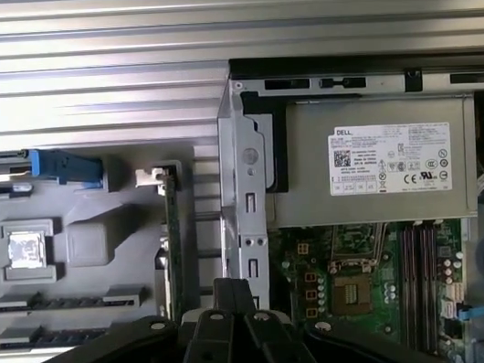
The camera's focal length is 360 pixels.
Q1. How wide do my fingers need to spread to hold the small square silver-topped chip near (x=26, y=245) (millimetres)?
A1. 36

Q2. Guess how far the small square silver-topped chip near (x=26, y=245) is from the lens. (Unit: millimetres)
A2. 357

